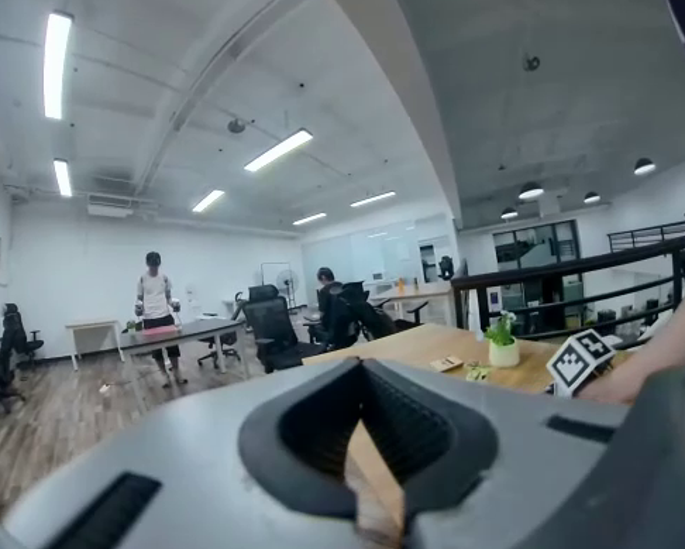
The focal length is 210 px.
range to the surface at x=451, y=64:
5.6 feet
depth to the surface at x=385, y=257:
18.5 feet
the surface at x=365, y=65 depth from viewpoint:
6.1 feet
